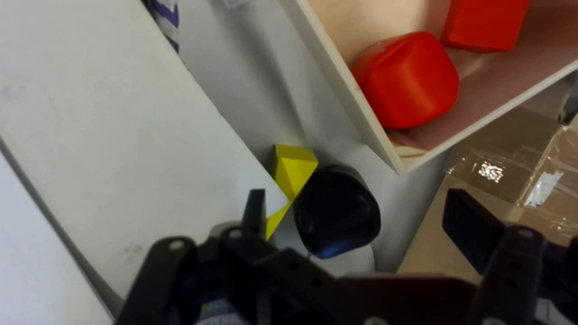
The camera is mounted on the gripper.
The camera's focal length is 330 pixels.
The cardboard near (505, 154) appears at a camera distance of 210 millimeters.
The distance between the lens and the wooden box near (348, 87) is 159 millimeters.
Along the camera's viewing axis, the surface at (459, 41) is 194 millimeters out.
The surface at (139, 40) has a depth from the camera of 146 millimeters.
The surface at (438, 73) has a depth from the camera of 182 millimeters.
